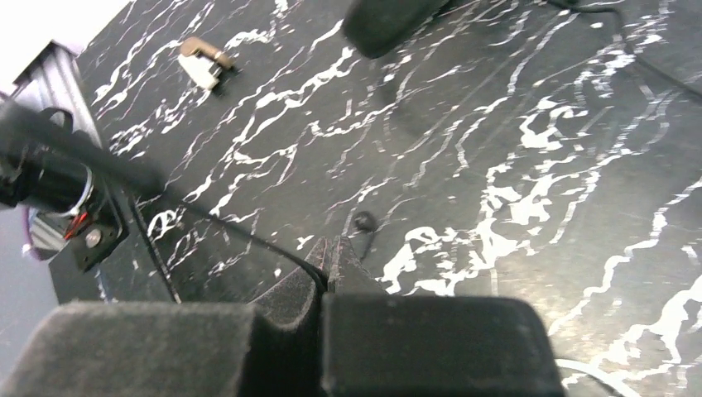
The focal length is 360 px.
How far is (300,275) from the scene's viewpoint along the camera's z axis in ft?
0.339

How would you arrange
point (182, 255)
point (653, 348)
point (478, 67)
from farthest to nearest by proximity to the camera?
1. point (182, 255)
2. point (478, 67)
3. point (653, 348)

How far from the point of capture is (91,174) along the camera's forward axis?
0.413 meters

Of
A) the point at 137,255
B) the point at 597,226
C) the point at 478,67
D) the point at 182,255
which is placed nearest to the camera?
the point at 597,226

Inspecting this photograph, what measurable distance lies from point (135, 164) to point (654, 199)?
1.582 ft

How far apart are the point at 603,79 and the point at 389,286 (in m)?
0.215

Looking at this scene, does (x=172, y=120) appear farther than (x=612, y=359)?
Yes

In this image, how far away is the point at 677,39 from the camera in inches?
9.67

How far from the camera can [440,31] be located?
0.318 meters

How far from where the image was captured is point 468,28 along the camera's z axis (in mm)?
308

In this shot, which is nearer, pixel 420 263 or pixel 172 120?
pixel 420 263

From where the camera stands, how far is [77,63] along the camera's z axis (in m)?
0.537

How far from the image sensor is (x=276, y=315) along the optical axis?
7.3 cm

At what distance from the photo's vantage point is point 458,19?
1.033ft

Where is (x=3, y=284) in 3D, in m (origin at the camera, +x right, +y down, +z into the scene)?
(-0.430, 0.102, 0.439)

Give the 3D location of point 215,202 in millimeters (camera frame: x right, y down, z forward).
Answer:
(-134, 0, 352)

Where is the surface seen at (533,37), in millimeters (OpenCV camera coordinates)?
(145, -132, 284)

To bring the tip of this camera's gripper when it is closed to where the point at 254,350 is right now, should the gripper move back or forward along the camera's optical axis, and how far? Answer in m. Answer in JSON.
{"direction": "back", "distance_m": 0.106}

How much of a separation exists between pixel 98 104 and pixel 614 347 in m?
0.607

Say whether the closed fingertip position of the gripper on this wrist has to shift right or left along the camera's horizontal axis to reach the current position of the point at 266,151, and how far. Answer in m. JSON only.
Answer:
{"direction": "left", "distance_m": 0.074}

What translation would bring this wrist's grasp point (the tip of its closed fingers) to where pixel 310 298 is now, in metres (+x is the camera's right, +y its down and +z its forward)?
(-0.002, 0.005, -0.065)

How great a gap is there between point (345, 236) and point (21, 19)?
0.619m

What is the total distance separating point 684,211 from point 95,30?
737 mm

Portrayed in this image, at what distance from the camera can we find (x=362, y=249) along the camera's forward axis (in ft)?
0.927

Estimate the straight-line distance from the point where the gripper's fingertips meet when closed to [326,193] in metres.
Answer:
0.162

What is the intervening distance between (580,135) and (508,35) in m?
0.104
